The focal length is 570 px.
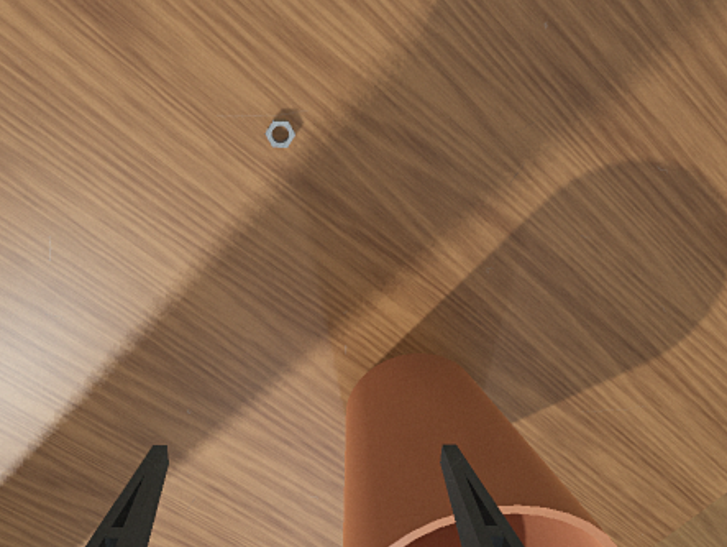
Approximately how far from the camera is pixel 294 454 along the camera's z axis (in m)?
0.275

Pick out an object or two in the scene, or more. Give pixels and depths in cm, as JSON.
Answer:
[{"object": "cup", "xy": [416, 503], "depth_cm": 17.4}, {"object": "nut", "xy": [276, 142], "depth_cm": 20.8}]

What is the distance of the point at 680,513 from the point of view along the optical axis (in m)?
0.327

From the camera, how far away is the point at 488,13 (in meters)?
0.206

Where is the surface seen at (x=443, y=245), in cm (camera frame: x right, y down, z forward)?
(3.3, -1.2, 24.1)

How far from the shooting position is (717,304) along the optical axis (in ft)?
0.897

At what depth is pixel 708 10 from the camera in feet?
0.715

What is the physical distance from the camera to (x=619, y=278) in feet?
0.854

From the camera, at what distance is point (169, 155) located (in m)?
0.208

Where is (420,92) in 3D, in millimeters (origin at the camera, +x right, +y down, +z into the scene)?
(21, -68, 214)

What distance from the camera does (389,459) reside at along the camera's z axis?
7.82 inches

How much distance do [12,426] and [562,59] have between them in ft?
0.910
